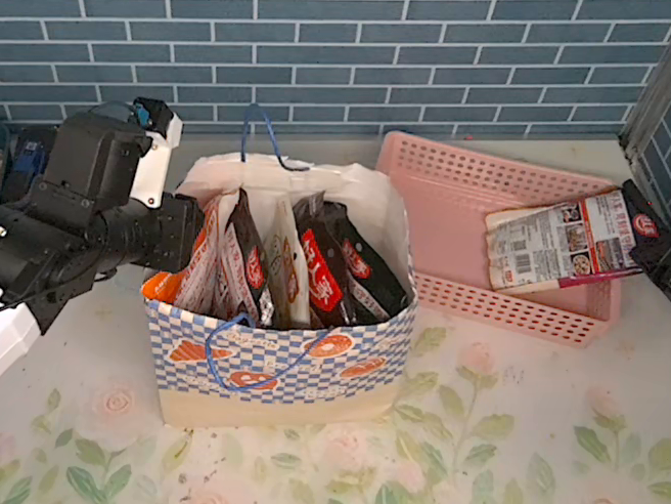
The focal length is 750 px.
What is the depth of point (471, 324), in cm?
101.0
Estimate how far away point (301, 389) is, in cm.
80.6
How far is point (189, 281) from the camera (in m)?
0.821
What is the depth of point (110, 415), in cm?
93.5
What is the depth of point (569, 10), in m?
1.092
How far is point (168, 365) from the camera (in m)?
0.798
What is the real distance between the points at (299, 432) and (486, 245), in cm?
39.5
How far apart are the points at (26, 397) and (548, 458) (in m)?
0.648
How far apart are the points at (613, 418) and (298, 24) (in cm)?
67.4
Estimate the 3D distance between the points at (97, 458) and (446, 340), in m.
0.472
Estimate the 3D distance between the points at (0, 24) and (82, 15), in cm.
12.5
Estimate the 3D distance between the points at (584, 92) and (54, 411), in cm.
93.5
